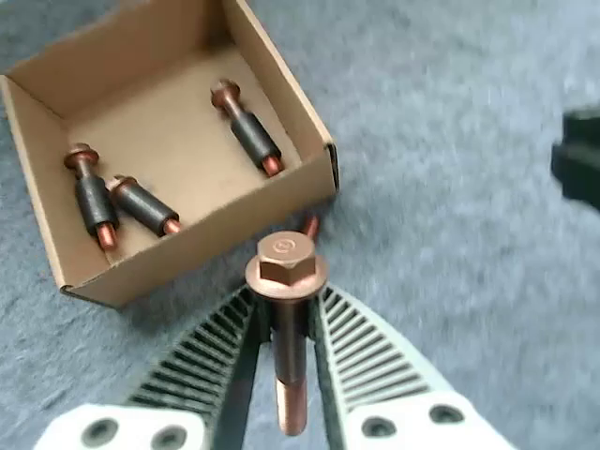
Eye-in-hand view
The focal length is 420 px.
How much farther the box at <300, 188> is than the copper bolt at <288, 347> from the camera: 10.8 centimeters.
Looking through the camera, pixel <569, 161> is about 15.4 centimeters away.
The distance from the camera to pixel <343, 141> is 26.9 centimeters.
